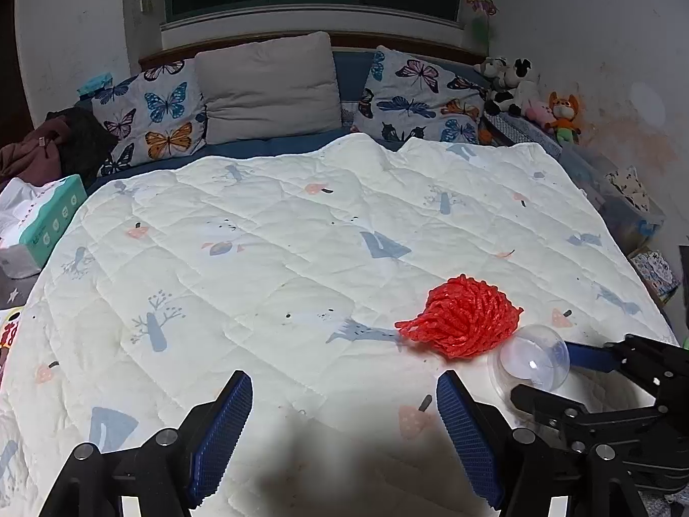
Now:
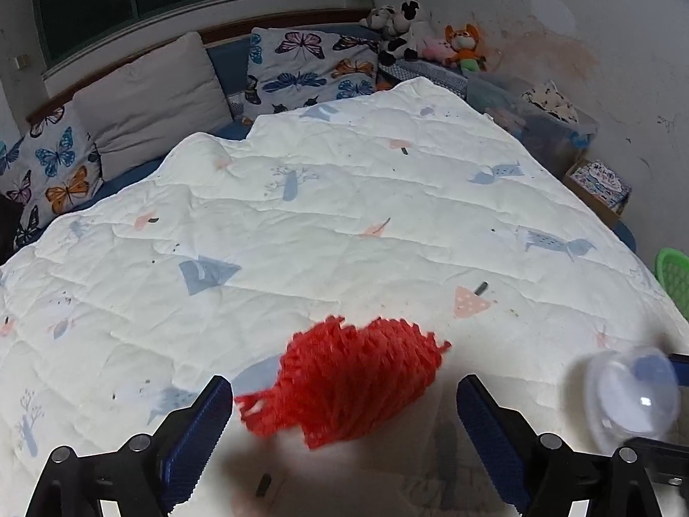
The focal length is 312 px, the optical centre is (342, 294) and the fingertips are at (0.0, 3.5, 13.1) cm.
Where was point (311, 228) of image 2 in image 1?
[463, 240]
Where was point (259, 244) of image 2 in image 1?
[425, 238]
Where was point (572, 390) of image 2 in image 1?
[614, 395]
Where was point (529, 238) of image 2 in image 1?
[600, 291]
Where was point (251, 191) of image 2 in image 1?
[413, 197]
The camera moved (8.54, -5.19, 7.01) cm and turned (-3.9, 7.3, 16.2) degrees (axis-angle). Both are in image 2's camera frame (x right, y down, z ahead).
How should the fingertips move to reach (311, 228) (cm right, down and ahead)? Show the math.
Match in image 1: (463, 240)
Lens distortion: too large to triangulate
Depth ≈ 23.5 cm
Right of the camera = (x - centre x) · depth / focal length = (311 - 342) · 23.5 / 312 = -2.3 cm
Down from the camera = (y - centre y) · depth / focal length = (228 - 294) · 23.5 / 312 = -5.0 cm
Offset = (right, down, depth) - fingertips = (-2.3, -5.0, 23.5) - (0.0, 3.5, 13.1) = (-2.3, -8.5, 10.4) cm
Would the fingertips close on that exact spot? no
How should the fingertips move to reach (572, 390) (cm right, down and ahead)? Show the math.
Match in image 1: (614, 395)
Lens distortion: too large to triangulate
Depth ≈ 15.2 cm
Right of the camera ≈ 14.7 cm
Down from the camera ≈ 6.1 cm
Offset = (right, down, depth) - fingertips = (14.7, 6.1, 15.2) - (0.0, 3.5, 13.1) = (14.7, 2.6, 2.1) cm
Would the fingertips close on that exact spot? no
